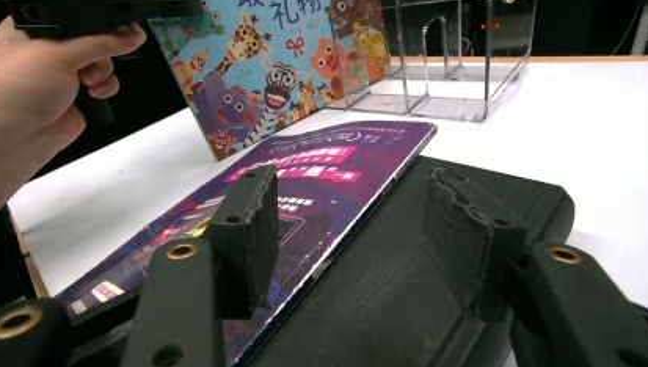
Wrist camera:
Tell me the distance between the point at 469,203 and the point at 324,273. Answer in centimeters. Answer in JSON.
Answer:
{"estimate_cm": 9.7}
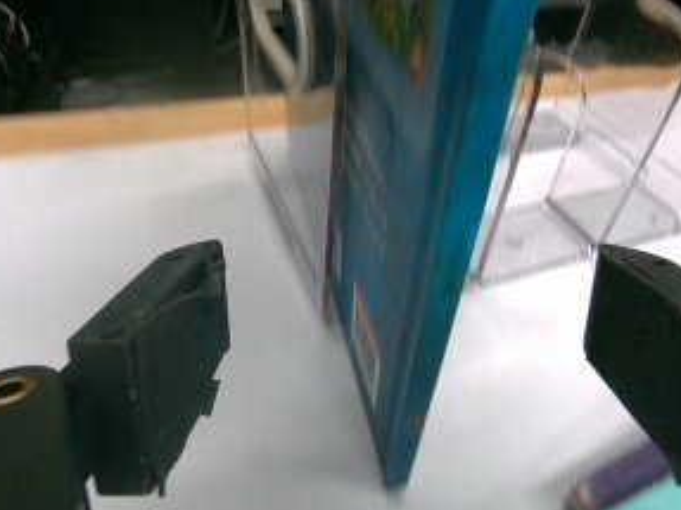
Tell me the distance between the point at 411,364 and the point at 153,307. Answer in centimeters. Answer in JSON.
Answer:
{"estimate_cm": 10.9}
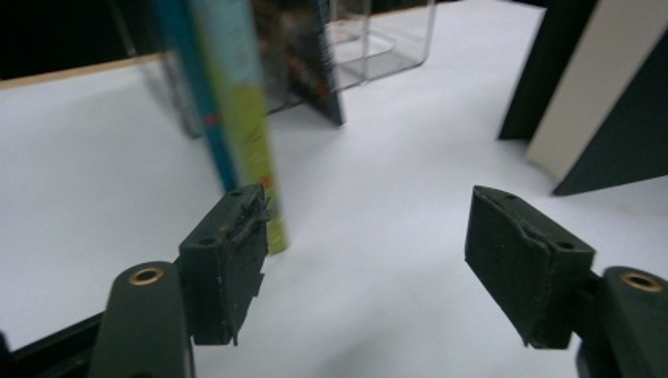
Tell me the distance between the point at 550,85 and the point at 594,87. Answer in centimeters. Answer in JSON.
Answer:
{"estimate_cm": 5.1}
